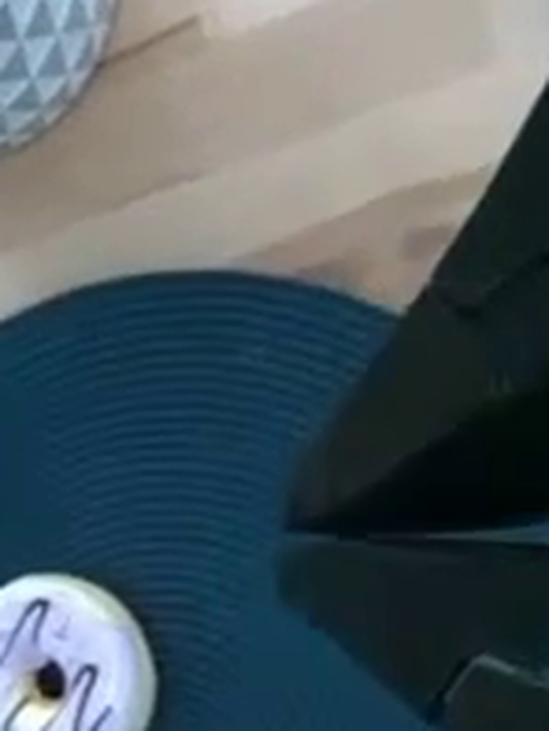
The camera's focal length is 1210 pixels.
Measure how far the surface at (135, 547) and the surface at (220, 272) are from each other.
106 millimeters.
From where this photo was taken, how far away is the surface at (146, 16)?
484 millimeters.
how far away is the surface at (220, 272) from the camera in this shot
458 millimeters.
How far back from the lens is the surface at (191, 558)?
451 millimeters.
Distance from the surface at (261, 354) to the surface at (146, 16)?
135 millimeters.
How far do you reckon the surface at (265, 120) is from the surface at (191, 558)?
159 millimeters.
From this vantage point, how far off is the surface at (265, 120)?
463 millimeters.
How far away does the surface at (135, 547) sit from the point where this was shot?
458 millimeters.
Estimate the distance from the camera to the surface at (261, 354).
450 millimeters.
